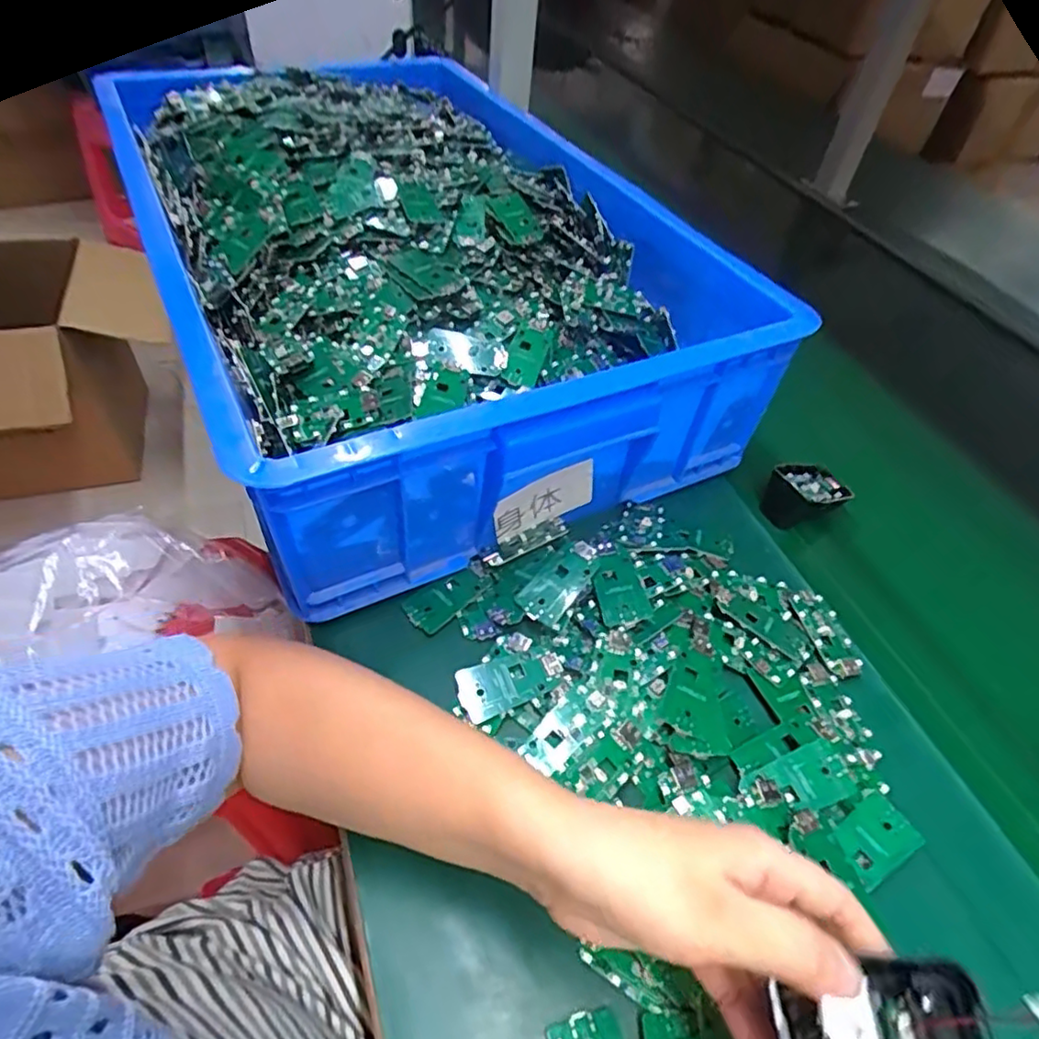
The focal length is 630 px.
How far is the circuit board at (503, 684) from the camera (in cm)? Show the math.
Endpoints: (458, 701), (562, 665)
True size ≈ 6.6 cm
Size in pixels = sqrt((562 - 458)^2 + (701 - 665)^2) = 110 px
Depth = focal length * true size / size in pixels = 630 * 6.6 / 110 = 37.8 cm
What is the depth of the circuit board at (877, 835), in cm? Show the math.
Endpoints: (845, 865), (902, 814)
True size ≈ 4.2 cm
Size in pixels = sqrt((902 - 845)^2 + (865 - 814)^2) = 76 px
Depth = focal length * true size / size in pixels = 630 * 4.2 / 76 = 34.8 cm
